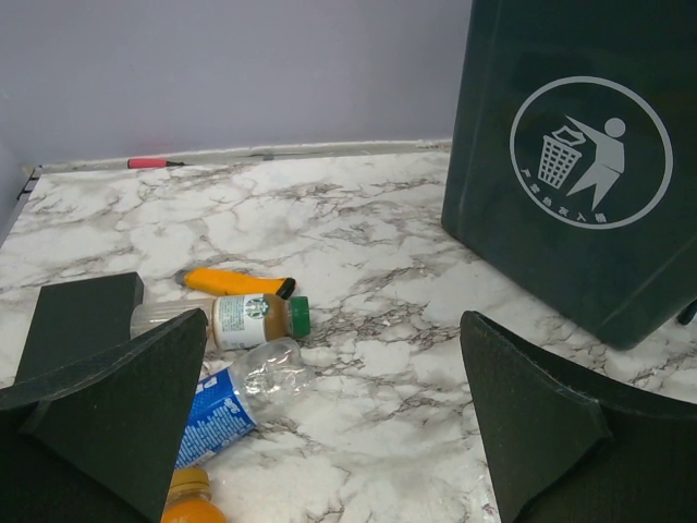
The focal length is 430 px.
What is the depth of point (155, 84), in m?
0.590
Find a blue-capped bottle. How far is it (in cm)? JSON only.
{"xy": [251, 392], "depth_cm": 38.6}
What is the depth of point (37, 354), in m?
0.406
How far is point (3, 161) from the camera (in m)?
0.615
